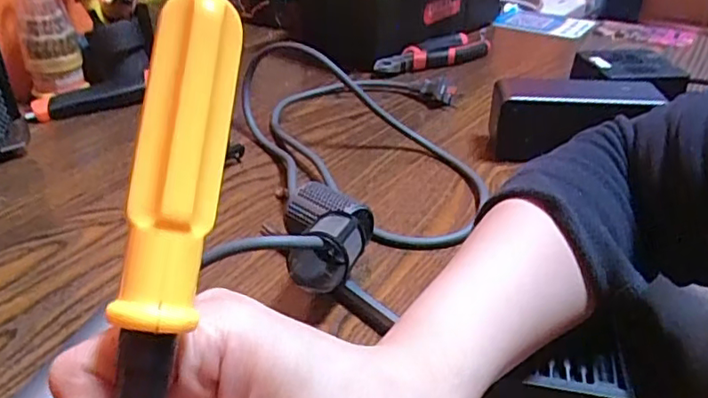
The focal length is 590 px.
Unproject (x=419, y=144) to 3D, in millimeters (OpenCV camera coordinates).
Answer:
(55, -46, 496)

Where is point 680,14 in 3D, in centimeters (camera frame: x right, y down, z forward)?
(59.3, -33.5, 107.1)

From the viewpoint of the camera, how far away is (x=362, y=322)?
322 mm

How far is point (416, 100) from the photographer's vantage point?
575mm

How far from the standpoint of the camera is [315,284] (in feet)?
1.061

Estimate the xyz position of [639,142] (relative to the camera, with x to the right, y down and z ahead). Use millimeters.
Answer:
(140, -28, 289)

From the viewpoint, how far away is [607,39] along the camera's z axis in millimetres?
737

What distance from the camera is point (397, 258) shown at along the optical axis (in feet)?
1.226

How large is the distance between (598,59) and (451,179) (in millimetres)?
190

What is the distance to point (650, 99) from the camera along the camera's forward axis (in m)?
0.443

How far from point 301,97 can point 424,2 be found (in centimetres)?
18.3

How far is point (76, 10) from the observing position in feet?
1.886

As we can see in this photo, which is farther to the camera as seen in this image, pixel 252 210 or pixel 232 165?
pixel 232 165

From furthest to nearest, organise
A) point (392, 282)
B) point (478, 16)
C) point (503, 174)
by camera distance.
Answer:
point (478, 16) → point (503, 174) → point (392, 282)

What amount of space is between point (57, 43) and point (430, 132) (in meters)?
0.347

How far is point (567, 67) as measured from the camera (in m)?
0.681

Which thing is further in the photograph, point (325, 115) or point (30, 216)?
point (325, 115)

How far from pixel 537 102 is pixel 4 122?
0.406 metres

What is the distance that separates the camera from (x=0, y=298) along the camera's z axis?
12.89 inches

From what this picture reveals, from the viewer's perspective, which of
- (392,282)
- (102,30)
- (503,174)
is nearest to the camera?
(392,282)

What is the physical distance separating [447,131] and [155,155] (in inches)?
16.40

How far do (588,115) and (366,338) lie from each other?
26.3cm

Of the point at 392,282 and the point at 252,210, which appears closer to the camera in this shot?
the point at 392,282
